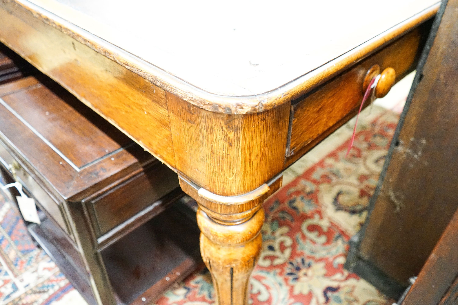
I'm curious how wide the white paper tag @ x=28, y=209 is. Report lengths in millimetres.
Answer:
Around 26 millimetres across.
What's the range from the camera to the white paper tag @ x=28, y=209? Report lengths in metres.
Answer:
Close to 0.755 metres.
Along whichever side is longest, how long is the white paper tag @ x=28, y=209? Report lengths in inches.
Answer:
Roughly 2.1 inches.
